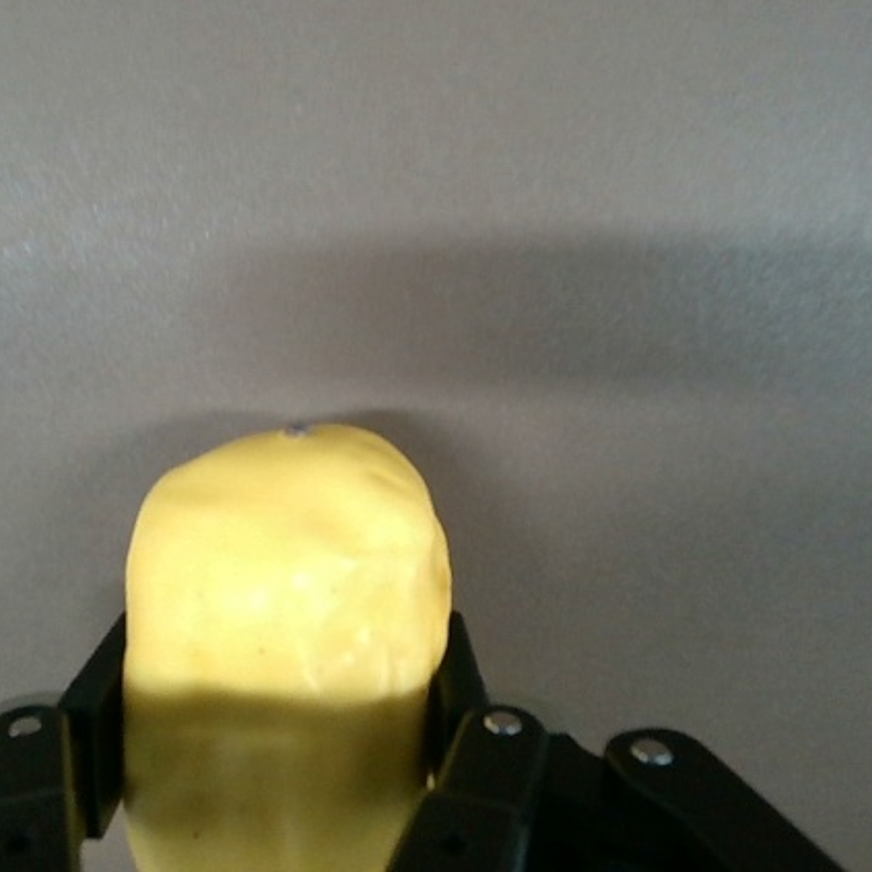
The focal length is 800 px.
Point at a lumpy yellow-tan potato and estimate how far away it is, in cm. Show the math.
Location: (289, 578)
Edges: (128, 648), (444, 648)
Size in the image = 444 - 128 = 316 px
Real size: about 5.2 cm
Depth = focal length * real size / size in the image = 800 * 5.2 / 316 = 13.2 cm
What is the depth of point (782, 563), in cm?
16.1
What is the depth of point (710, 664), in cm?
16.4
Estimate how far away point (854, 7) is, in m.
0.148
